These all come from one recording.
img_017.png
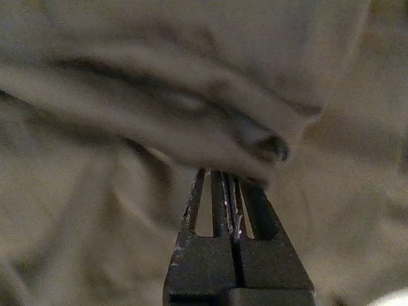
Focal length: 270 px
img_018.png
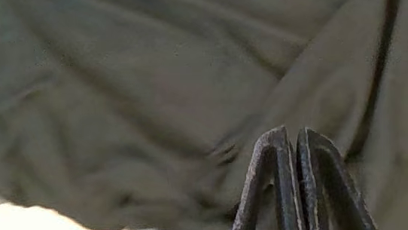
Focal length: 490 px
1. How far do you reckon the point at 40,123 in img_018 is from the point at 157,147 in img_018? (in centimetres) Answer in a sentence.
The distance of the point at 40,123 in img_018 from the point at 157,147 in img_018 is about 13.6 centimeters.
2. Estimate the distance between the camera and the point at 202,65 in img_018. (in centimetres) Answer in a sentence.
From the look of it, the point at 202,65 in img_018 is 38.1 centimeters from the camera.
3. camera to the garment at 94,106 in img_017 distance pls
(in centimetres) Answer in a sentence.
The z-distance from the camera to the garment at 94,106 in img_017 is 10.3 centimeters.
